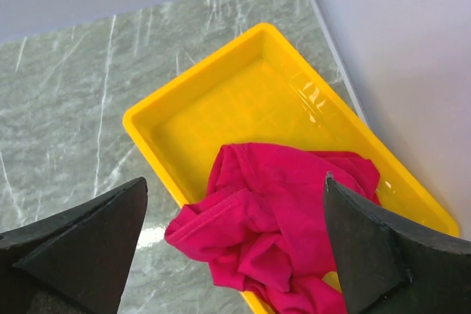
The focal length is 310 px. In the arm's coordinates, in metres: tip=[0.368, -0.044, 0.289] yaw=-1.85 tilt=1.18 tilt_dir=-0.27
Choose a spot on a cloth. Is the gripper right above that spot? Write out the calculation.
Cloth: at (257, 227)
Going straight down, the gripper lands at: (243, 216)
Offset right in the image ≈ 0.014 m
Offset up in the image ≈ -0.009 m
Image right, in the arm's axes = (cos(yaw), sin(yaw)) = (cos(-1.85), sin(-1.85)) = (-0.276, -0.961)
Image up, in the arm's axes = (-sin(yaw), cos(yaw)) = (0.961, -0.276)
Move = offset right × image right + offset up × image up = 0.014 × (-0.276, -0.961) + (-0.009) × (0.961, -0.276) = (-0.013, -0.011) m
Target = tip + move = (0.368, -0.044) + (-0.013, -0.011) = (0.355, -0.055) m
Length of the move = √((-0.013)² + (-0.011)²) = 0.017 m
Lined up (within 0.02 m)? 0.017 < 0.02, so yes
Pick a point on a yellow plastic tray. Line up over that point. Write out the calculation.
Yellow plastic tray: at (254, 91)
Going straight down, the gripper lands at: (243, 216)
Offset right in the image ≈ 0.011 m
Offset up in the image ≈ 0.196 m
Image right, in the arm's axes = (cos(yaw), sin(yaw)) = (cos(-1.85), sin(-1.85)) = (-0.276, -0.961)
Image up, in the arm's axes = (-sin(yaw), cos(yaw)) = (0.961, -0.276)
Move = offset right × image right + offset up × image up = 0.011 × (-0.276, -0.961) + 0.196 × (0.961, -0.276) = (0.185, -0.065) m
Target = tip + move = (0.368, -0.044) + (0.185, -0.065) = (0.553, -0.109) m
Length of the move = √(0.185² + (-0.065)²) = 0.196 m
Lined up already (within 0.02 m)? 0.196 ≥ 0.02, so no
